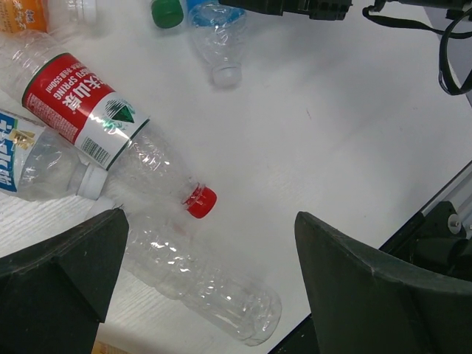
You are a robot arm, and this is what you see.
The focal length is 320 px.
When shrinking the frame from the left edge only, which survives the crop longest, the red cap located at [200, 202] or the white cap located at [94, 178]?

the red cap

If the image were rotated 180 degrees, which side of the red cap located at [200, 202] would the white cap located at [94, 178] be on, right or left?

right

